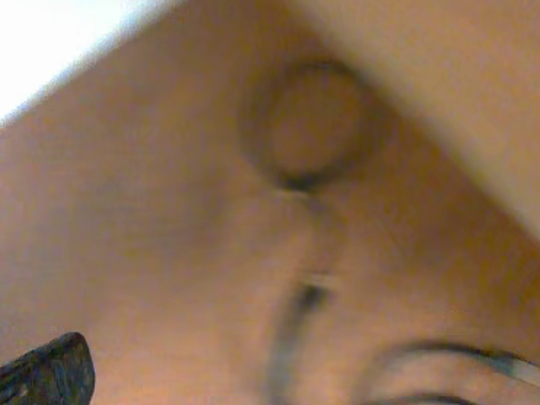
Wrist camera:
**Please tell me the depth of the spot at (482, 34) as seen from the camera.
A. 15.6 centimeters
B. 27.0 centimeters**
B. 27.0 centimeters

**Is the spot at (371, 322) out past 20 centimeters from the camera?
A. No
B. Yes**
B. Yes

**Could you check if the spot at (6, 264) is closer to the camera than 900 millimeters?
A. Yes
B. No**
A. Yes

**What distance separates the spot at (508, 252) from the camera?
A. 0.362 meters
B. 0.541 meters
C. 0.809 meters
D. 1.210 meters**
A. 0.362 meters

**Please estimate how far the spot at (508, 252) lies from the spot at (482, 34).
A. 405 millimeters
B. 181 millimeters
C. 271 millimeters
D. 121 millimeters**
B. 181 millimeters

